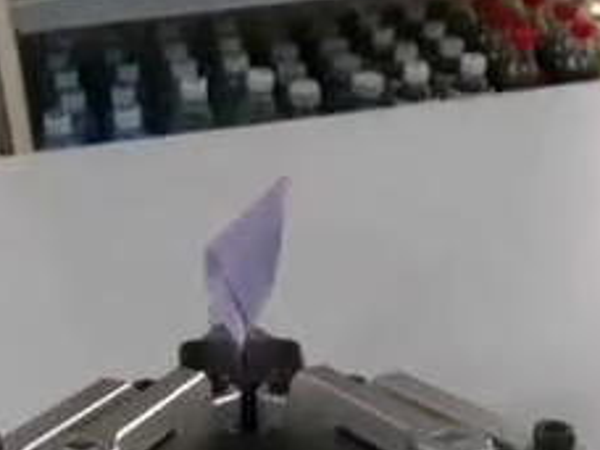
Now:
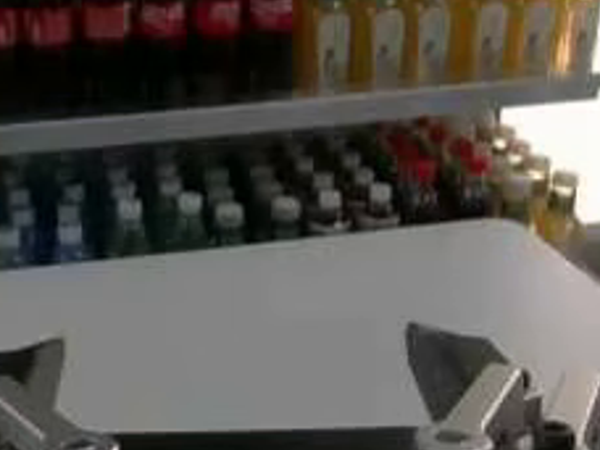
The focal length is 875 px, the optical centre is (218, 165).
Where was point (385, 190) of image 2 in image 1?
[479, 61]
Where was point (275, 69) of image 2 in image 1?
out of view
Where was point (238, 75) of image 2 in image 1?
out of view
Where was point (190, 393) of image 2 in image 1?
[346, 299]
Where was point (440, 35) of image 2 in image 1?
out of view
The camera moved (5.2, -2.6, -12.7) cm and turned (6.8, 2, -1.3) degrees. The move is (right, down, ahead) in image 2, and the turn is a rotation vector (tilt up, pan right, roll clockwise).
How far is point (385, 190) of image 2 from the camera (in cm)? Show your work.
Same point in image 1: (479, 61)
Lens distortion: small
With the camera's turn undone = (479, 61) rotated by (-6.8, -2, 1.3) degrees = (446, 171)
Parallax in x = 446 - 385 = 61 px
Pixels from centre = 446 - 218 = 228 px
Depth = (focal length * move right - pixels from centre * move ahead) / parallax = (875 * 5.2 - 228 * (-12.7)) / 61 = (4550 - (-2895.6)) / 61 = 7445.6 / 61 = 122.1 cm
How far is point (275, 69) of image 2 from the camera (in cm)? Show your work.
Same point in image 1: out of view, so can't triangulate
Estimated depth: about 116.6 cm
